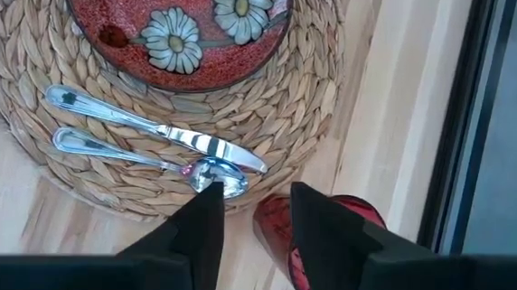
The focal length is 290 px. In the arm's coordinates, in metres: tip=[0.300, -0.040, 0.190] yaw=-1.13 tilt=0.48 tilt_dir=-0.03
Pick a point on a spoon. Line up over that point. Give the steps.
Spoon: at (209, 170)
Spot straight below the gripper: (198, 178)
Gap right in the picture ≈ 0.007 m
Gap up in the picture ≈ 0.009 m
Picture right, in the arm's axes = (cos(yaw), sin(yaw)) = (cos(-1.13), sin(-1.13)) = (0.427, -0.904)
Picture up, in the arm's axes = (-sin(yaw), cos(yaw)) = (0.904, 0.427)
Move = gap right × picture right + gap up × picture up = 0.007 × (0.427, -0.904) + 0.009 × (0.904, 0.427) = (0.011, -0.002) m
New position = tip + move = (0.300, -0.040) + (0.011, -0.002) = (0.311, -0.042) m
Length of the move = √(0.011² + (-0.002)²) = 0.011 m
Already lined up (within 0.02 m)? 0.011 < 0.02, so yes
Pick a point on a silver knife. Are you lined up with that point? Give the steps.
Silver knife: at (64, 97)
Spot straight below the gripper: (198, 178)
Gap right in the picture ≈ -0.121 m
Gap up in the picture ≈ 0.074 m
Picture right, in the arm's axes = (cos(yaw), sin(yaw)) = (cos(-1.13), sin(-1.13)) = (0.427, -0.904)
Picture up, in the arm's axes = (-sin(yaw), cos(yaw)) = (0.904, 0.427)
Move = gap right × picture right + gap up × picture up = -0.121 × (0.427, -0.904) + 0.074 × (0.904, 0.427) = (0.015, 0.141) m
New position = tip + move = (0.300, -0.040) + (0.015, 0.141) = (0.315, 0.101) m
Length of the move = √(0.015² + 0.141²) = 0.142 m
Lined up (within 0.02 m)? 0.142 ≥ 0.02, so no
